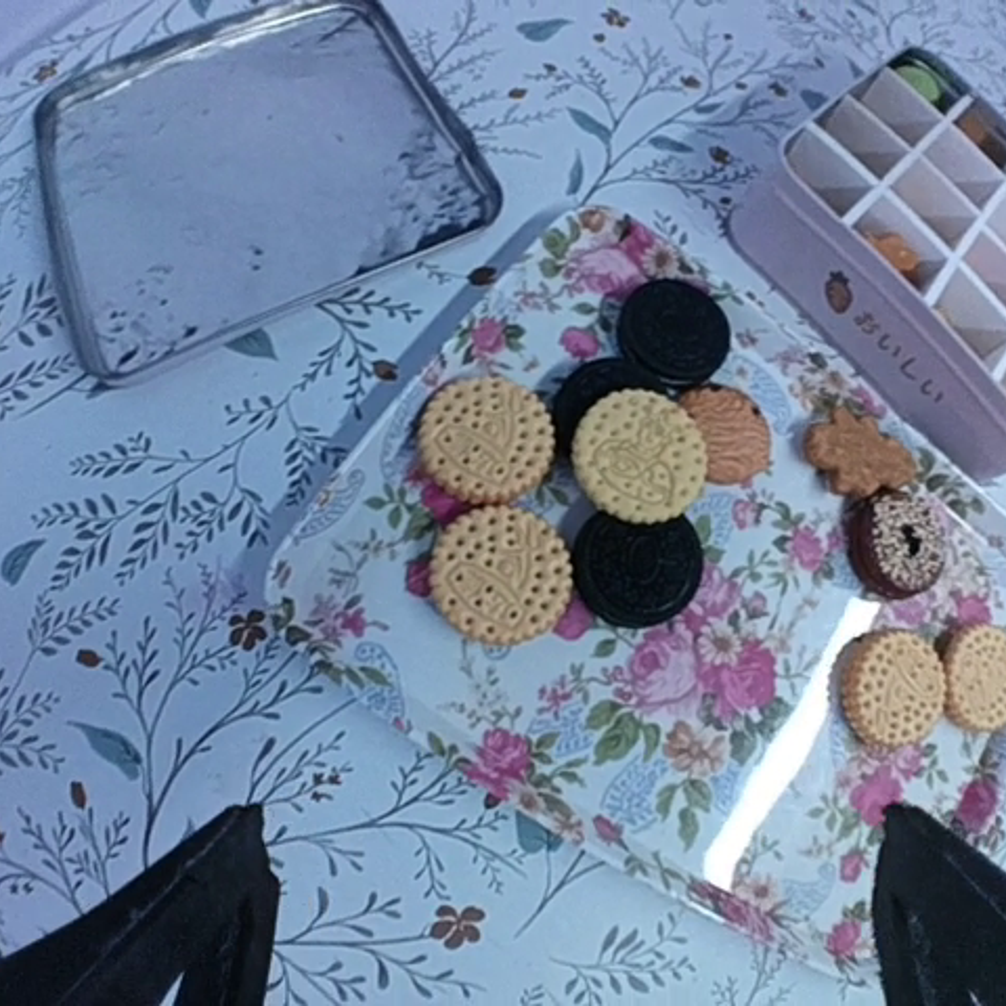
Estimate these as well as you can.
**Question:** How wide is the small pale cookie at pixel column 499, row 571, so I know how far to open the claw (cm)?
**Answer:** The real-world width of the small pale cookie at pixel column 499, row 571 is close to 4.7 cm.

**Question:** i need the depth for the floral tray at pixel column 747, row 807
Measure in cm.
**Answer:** From the viewpoint of this photo, the floral tray at pixel column 747, row 807 is 24.4 cm away.

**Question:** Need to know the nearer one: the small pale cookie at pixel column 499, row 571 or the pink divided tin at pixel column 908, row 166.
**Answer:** Comparing how far the small pale cookie at pixel column 499, row 571 and the pink divided tin at pixel column 908, row 166 are from the camera, the nearer is the small pale cookie.

